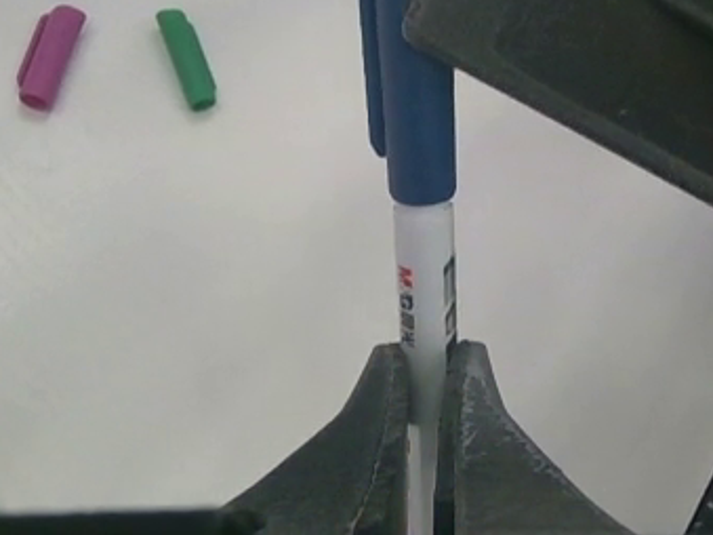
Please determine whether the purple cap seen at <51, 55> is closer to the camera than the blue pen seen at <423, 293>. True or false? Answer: False
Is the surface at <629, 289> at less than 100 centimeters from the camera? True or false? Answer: True
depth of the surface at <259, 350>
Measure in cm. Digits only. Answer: 30.9
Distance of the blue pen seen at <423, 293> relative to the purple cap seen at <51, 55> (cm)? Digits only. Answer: 22.7
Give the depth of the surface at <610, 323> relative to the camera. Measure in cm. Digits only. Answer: 38.4
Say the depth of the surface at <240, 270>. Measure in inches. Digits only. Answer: 12.5
